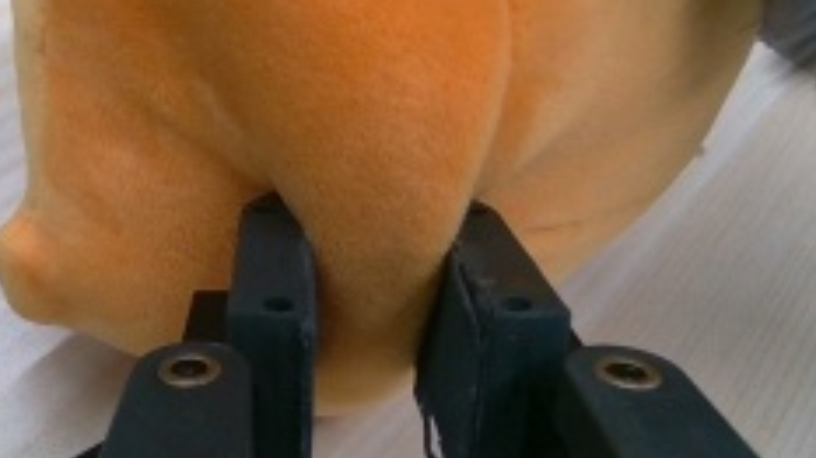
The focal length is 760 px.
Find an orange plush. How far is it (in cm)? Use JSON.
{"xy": [386, 5], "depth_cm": 8.7}
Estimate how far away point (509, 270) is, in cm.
8.4
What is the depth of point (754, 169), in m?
0.224
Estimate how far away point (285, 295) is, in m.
0.080
